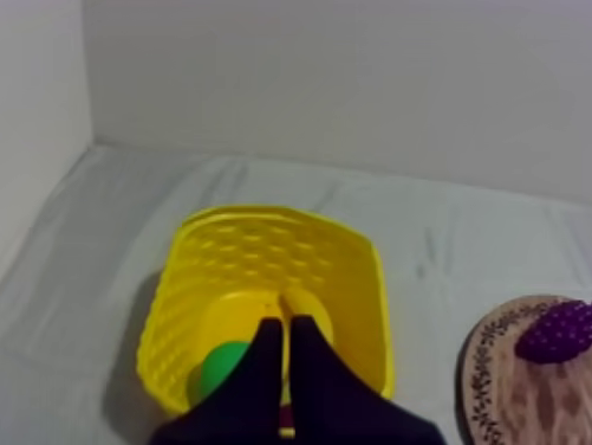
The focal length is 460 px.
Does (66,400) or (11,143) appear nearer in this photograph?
(66,400)

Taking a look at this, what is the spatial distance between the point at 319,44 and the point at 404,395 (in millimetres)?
476

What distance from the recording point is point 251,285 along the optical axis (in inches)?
18.80

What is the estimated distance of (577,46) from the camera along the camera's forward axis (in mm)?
557

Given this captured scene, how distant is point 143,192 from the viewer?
24.63 inches

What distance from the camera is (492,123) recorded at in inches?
25.87

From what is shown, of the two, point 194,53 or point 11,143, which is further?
point 194,53

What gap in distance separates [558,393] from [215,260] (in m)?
0.387

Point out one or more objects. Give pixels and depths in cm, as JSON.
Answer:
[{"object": "grapes", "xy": [559, 330], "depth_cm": 42.2}, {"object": "basket", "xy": [233, 255], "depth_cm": 46.4}]

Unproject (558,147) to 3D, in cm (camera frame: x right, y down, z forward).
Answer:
(43.5, -12.4, 66.0)

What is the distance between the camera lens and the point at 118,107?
2.345 ft

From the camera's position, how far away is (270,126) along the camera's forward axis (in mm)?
710

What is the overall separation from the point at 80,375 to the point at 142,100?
472mm

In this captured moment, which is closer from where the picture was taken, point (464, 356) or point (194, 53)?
point (464, 356)

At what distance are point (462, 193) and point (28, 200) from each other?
0.631 metres

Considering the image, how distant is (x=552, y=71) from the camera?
1.930ft

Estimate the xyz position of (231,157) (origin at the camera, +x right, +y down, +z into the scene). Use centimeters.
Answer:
(-10.3, -10.2, 71.7)

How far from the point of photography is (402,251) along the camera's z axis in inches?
22.22
